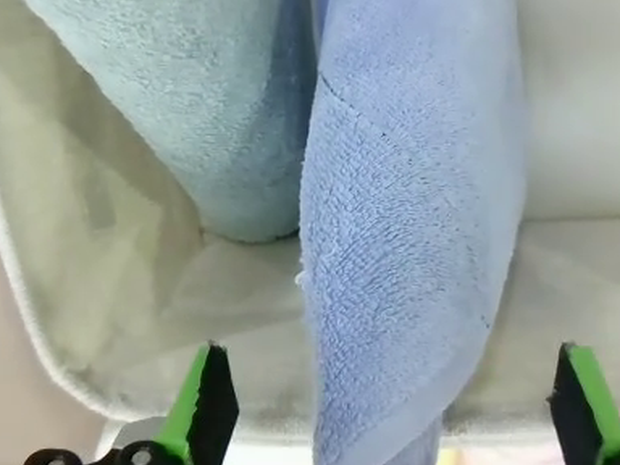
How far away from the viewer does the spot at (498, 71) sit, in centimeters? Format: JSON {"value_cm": 15.7}
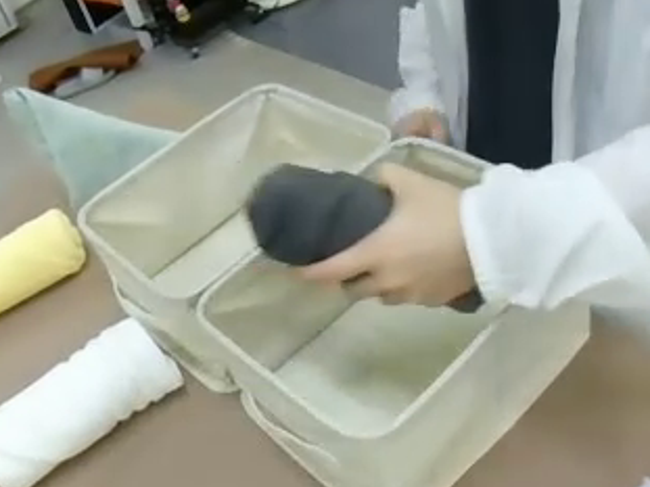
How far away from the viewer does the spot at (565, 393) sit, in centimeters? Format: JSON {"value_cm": 65.3}
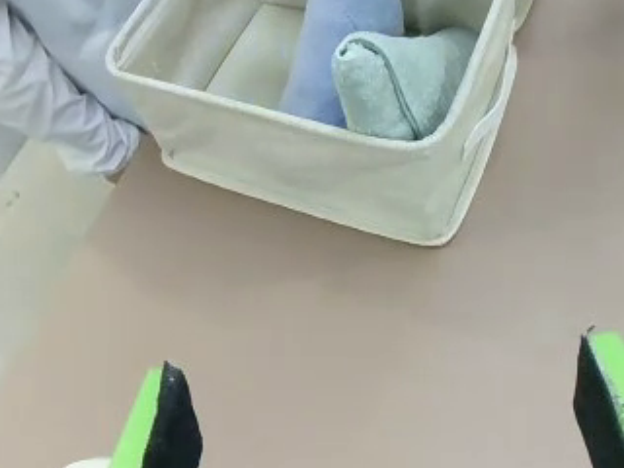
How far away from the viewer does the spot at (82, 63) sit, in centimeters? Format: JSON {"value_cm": 74.2}
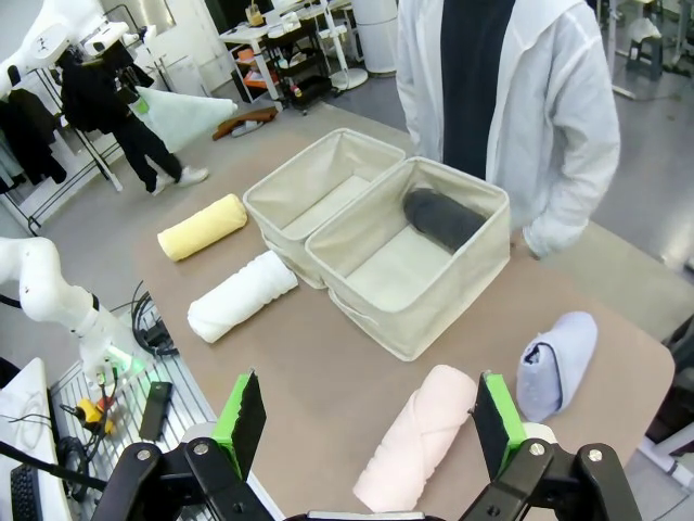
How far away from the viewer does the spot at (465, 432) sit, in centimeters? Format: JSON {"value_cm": 51.8}
